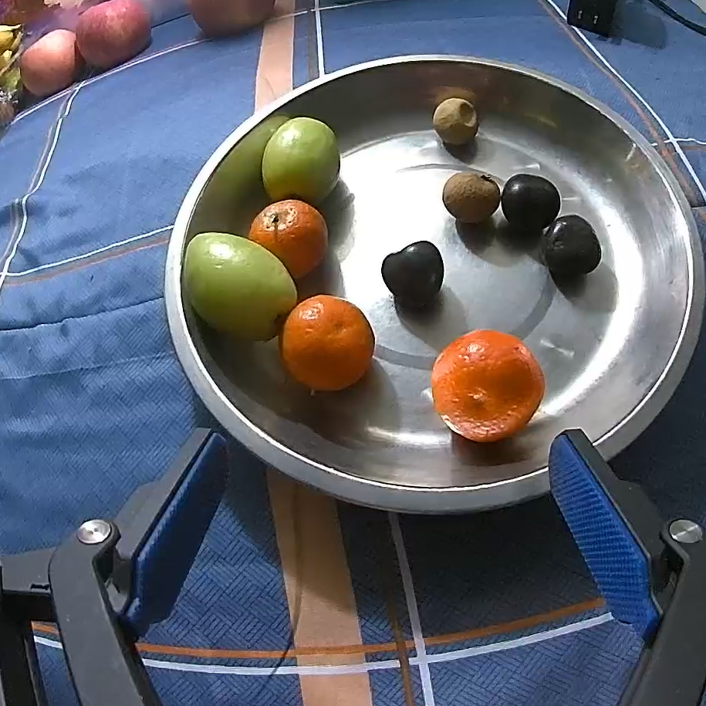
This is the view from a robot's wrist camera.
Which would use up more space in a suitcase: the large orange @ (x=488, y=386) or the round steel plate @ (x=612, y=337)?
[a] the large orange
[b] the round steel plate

[b] the round steel plate

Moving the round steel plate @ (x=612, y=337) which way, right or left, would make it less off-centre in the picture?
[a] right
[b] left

[b] left

